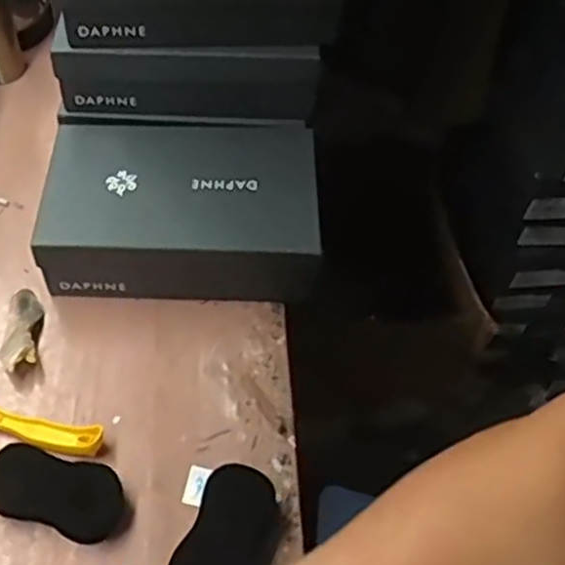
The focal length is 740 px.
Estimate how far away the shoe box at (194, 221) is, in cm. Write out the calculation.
Edge pixels: (38, 209), (318, 212)
Physical span ~ 31.6 cm
Apparent span = sqrt((318 - 38)**2 + (212 - 209)**2) = 280 px
Depth = focal length * physical span / apparent span = 740 * 31.6 / 280 = 83.5 cm
